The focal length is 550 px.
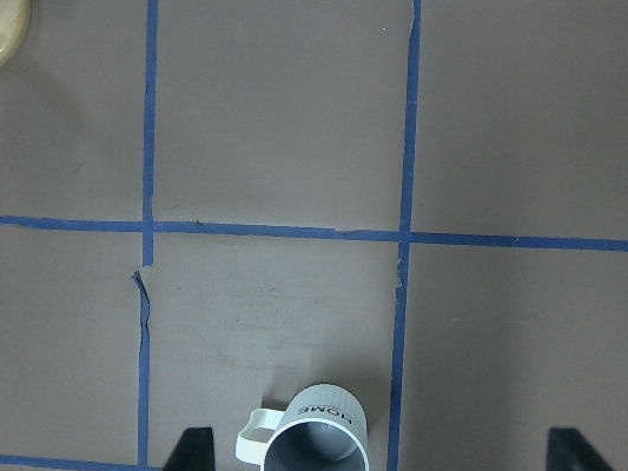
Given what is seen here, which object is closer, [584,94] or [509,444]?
[584,94]

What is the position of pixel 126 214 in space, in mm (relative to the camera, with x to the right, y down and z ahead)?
(-172, -19, 516)

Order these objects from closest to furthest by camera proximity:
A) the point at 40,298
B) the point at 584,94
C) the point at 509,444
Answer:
the point at 584,94, the point at 509,444, the point at 40,298

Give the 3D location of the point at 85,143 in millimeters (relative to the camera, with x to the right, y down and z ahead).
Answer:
(-208, -84, 514)

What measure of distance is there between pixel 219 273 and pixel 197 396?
11.9 centimetres

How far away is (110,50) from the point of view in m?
0.503

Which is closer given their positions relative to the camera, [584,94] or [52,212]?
[584,94]

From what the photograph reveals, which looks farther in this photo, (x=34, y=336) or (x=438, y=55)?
(x=34, y=336)

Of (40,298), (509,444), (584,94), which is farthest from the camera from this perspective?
(40,298)

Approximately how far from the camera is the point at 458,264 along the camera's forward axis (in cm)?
48.9

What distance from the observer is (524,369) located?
49.2cm

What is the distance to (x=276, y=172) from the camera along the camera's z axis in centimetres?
49.8

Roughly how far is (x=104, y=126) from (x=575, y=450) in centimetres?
48.3

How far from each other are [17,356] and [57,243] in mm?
118

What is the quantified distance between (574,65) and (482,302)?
218mm

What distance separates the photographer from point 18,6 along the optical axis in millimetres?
494

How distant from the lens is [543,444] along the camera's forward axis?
494 mm

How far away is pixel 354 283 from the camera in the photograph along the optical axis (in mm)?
500

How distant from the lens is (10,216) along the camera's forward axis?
52.8cm

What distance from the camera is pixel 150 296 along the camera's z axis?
521mm

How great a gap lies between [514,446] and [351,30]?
0.404m

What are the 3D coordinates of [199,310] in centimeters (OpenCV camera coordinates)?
(-10.6, 7.0, 51.7)

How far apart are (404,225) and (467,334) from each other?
4.53 inches
